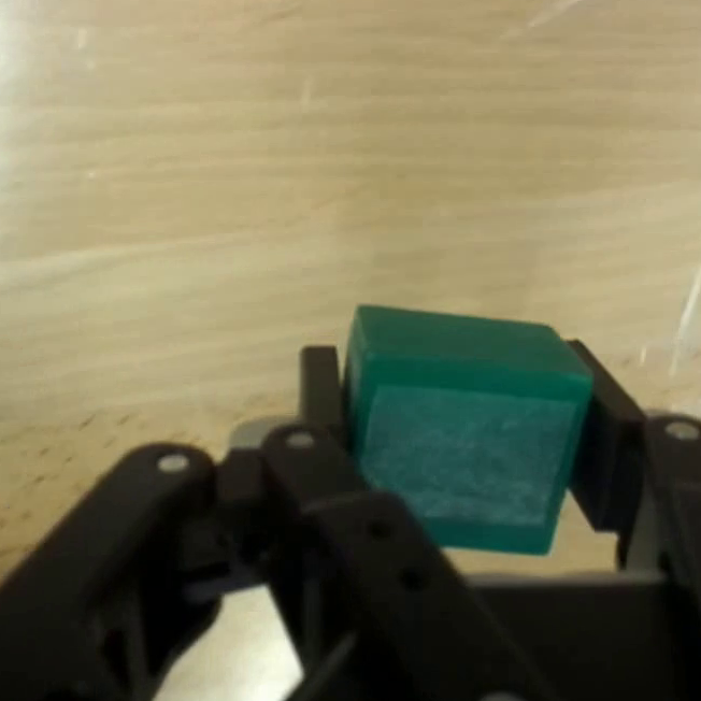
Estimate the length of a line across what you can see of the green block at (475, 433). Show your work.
Actual size ≈ 4.0 cm
Edge pixels: (348, 420), (578, 445)
Size in the image = √((578 − 348)² + (445 − 420)²) = 231 px
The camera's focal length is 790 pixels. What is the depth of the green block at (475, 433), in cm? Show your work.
Depth = focal length × actual size / size in the image = 790 × 4.0 / 231 = 13.7 cm
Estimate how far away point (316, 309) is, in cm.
20.9
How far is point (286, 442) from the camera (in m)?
0.123
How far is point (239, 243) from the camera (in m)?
0.207
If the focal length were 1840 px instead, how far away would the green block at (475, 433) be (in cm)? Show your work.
Depth = focal length × actual size / size in the image = 1840 × 4.0 / 231 = 31.9 cm
